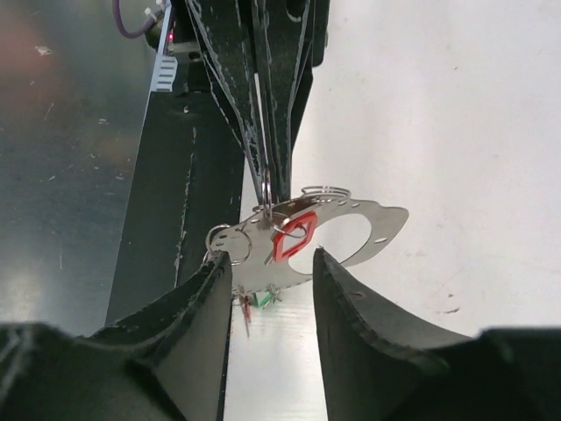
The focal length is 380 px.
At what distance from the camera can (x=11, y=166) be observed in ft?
1.442

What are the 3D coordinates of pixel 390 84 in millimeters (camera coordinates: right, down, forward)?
(145, -166, 502)

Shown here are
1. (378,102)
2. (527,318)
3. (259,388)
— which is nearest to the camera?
(259,388)

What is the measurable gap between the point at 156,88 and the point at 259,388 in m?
0.379

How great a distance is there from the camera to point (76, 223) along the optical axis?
0.420 m

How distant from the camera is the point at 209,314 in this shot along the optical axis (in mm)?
95

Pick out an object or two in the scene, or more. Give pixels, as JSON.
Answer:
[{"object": "flat silvery plate", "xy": [380, 215]}]

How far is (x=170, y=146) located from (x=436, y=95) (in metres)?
0.349

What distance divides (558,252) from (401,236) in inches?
7.23

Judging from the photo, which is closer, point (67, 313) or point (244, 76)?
point (244, 76)

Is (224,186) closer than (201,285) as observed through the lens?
No

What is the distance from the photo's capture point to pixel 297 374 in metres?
0.376

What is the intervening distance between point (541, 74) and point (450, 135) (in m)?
0.176

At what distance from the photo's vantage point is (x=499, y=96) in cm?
50.4

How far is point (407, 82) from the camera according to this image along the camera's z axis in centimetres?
50.5

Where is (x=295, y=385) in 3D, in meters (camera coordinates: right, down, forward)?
(0.015, 0.173, 0.373)

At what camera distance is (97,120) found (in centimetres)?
46.6

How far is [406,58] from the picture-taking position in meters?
0.518
